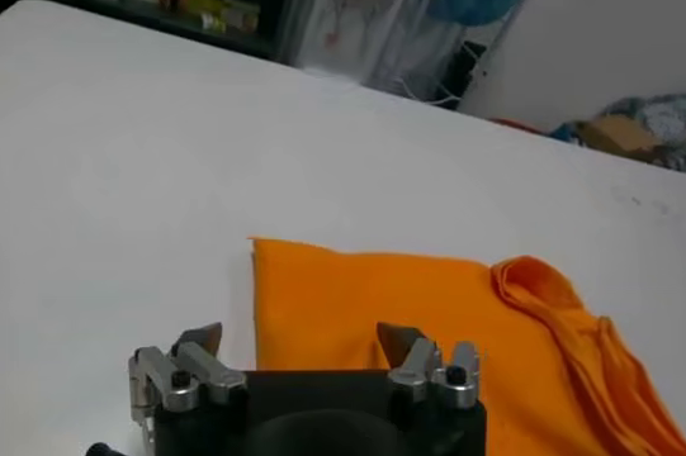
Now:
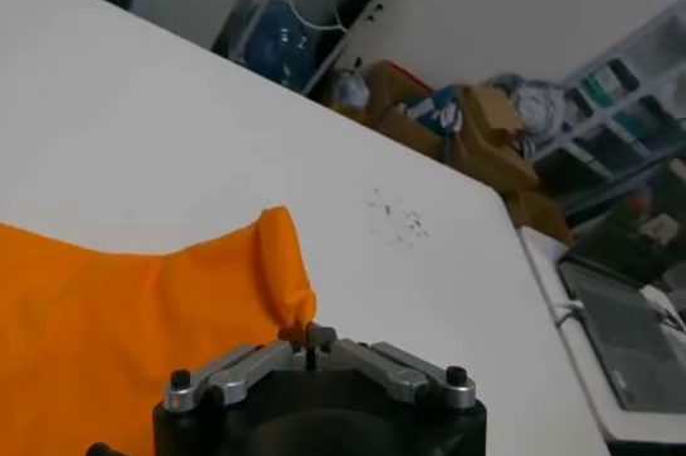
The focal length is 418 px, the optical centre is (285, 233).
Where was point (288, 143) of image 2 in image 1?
[535, 161]
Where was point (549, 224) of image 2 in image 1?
out of view
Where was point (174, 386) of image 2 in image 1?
on the gripper
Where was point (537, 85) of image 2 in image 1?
[661, 100]
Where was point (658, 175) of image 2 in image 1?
out of view
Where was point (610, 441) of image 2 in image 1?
out of view
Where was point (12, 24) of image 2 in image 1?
[352, 111]
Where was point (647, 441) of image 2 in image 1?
out of view
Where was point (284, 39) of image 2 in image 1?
hidden
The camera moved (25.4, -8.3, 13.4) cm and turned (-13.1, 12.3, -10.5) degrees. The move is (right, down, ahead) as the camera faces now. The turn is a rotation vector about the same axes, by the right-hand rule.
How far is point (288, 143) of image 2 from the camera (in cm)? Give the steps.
Match in image 1: (535, 161)
Lens distortion: small
With the camera's turn undone = (535, 161) rotated by (13.1, -12.3, 10.5) degrees = (452, 108)
Shift in x = 452 − 288 = 164 px
Pixels from centre = 452 − 285 = 167 px
Depth = (focal length × move right − pixels from centre × move ahead) / shift = (418 × 25.4 − 167 × 13.4) / 164 = (10617.2 − 2237.8) / 164 = 8379.4 / 164 = 51.1 cm
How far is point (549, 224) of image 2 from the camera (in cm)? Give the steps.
Match in image 1: out of view, so can't triangulate
Depth by eye ≈ 223.7 cm
